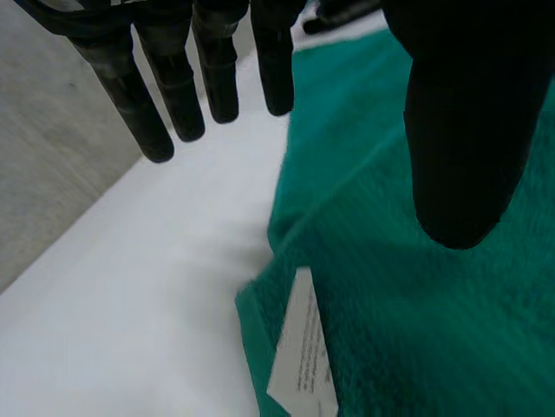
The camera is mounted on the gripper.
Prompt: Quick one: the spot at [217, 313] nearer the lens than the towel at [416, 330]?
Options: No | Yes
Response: No

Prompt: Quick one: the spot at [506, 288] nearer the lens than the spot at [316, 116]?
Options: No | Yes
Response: Yes

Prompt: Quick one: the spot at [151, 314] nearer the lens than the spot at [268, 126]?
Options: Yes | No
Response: Yes

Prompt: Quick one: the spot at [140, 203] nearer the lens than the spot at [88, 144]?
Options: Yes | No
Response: Yes

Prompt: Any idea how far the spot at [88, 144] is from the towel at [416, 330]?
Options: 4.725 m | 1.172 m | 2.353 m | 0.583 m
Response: 0.583 m

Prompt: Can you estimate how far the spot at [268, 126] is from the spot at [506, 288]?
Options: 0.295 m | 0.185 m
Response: 0.295 m

